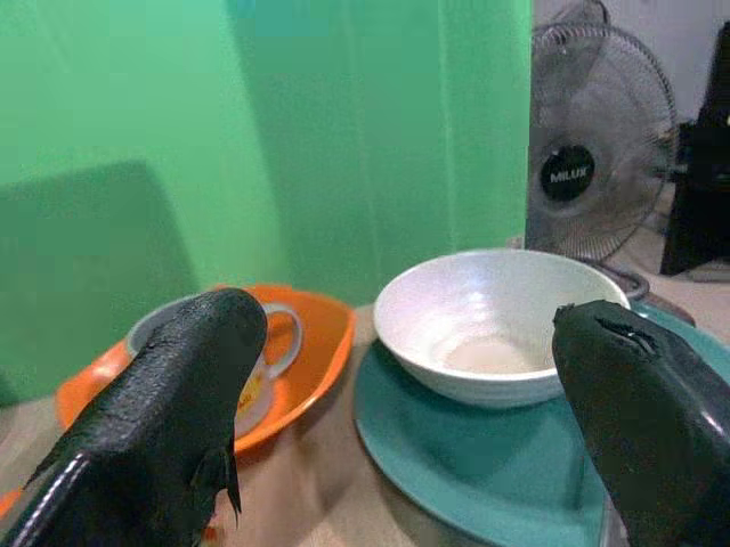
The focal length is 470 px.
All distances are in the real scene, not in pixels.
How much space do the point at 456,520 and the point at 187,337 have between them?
195 millimetres

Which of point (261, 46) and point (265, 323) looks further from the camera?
point (261, 46)

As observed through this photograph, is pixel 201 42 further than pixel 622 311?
Yes

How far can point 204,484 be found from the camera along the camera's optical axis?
0.230 feet

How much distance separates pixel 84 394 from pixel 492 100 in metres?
0.389

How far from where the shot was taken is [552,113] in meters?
0.727

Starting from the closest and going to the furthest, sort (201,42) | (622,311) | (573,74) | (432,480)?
(622,311)
(432,480)
(201,42)
(573,74)

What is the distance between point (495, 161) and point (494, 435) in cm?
25.6

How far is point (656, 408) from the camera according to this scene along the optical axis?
6.8cm

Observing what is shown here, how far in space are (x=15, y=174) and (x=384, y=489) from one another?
32.7 cm

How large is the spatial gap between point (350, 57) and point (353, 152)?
72 mm

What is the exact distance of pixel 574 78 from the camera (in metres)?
0.720

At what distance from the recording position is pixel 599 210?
800 millimetres

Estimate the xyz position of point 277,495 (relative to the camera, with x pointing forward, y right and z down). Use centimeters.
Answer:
(27.5, -5.3, 13.2)

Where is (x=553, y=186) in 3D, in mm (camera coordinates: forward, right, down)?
(754, 308, -145)

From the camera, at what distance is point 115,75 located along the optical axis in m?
0.318

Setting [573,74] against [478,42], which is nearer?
[478,42]

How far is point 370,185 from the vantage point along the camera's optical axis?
39.8 cm

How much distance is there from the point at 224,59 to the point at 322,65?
72mm

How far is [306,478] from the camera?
0.919 feet

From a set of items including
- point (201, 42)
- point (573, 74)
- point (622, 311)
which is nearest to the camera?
point (622, 311)

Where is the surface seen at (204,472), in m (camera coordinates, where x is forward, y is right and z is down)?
(0.070, -0.024, 0.030)

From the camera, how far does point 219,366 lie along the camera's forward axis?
0.076m
